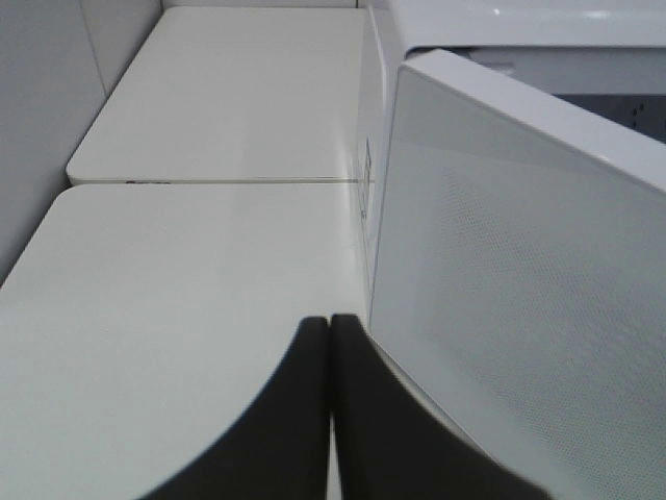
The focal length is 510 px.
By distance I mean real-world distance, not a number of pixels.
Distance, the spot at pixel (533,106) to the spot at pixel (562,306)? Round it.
10 cm

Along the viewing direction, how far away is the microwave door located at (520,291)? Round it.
28 cm

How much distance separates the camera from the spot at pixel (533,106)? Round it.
25 cm

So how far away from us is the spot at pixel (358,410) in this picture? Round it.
8 cm

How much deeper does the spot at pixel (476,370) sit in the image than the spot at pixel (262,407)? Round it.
26 cm

